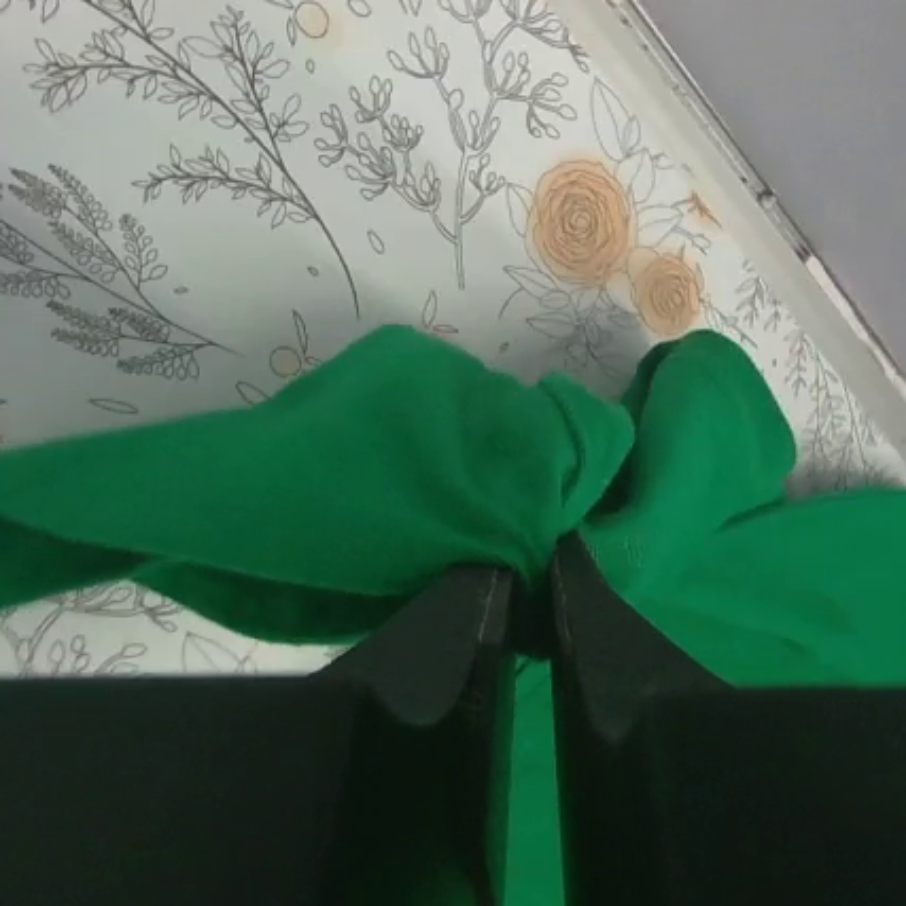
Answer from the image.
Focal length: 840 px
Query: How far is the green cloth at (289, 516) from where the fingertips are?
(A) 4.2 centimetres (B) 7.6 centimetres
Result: (A)
